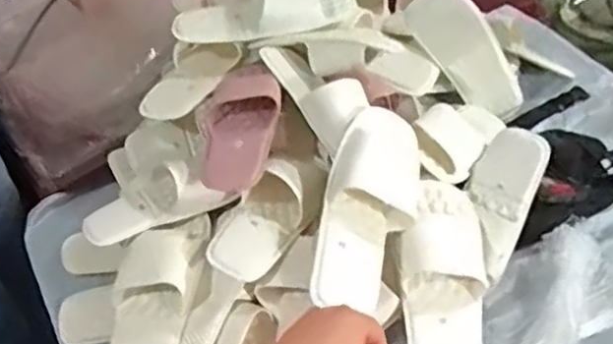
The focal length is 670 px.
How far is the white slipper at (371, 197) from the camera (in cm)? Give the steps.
Edges: (387, 110), (351, 308)
Physical size parallel to the image plane ~ 24.4 cm
Size in the image = sqrt((387 - 351)**2 + (308 - 110)**2) = 201 px
Depth = focal length * physical size / size in the image = 670 * 24.4 / 201 = 81.3 cm
